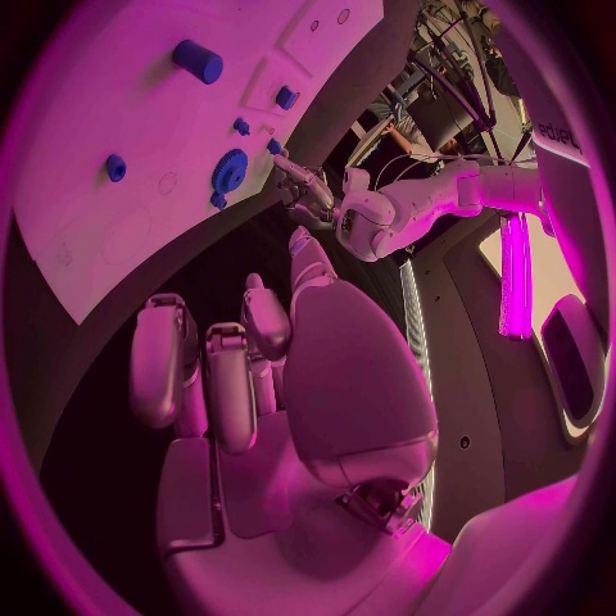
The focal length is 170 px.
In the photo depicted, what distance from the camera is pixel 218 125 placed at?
0.448 ft

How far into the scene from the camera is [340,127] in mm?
458

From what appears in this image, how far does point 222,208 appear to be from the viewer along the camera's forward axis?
24.4 cm

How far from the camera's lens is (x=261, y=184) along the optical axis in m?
0.35

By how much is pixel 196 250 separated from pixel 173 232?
0.402ft

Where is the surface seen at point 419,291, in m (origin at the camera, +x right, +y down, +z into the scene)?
(1.602, -0.175, 2.069)

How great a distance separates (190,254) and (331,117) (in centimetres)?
43.7

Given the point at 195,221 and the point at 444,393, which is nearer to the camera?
the point at 195,221

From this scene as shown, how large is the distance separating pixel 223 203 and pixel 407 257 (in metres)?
3.13

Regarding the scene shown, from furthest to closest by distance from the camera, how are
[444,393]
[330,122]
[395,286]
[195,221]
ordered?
[395,286] → [444,393] → [330,122] → [195,221]

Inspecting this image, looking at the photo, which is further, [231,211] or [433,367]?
[433,367]

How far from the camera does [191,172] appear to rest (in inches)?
6.13

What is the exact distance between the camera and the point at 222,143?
0.16 m

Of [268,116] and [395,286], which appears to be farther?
[395,286]

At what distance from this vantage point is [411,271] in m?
2.46

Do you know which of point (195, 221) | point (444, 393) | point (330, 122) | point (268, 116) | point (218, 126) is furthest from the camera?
point (444, 393)

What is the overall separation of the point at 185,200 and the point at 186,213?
2.3 cm

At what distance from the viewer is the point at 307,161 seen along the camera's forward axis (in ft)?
1.61

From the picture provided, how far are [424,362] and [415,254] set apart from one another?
5.877 ft

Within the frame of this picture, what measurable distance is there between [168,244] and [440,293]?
2442 mm

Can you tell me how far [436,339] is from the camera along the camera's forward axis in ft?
4.83

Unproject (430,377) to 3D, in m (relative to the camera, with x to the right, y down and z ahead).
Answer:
(1.202, 0.529, 1.316)

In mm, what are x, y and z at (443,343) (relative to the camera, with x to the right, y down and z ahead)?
(1411, 286, 1386)
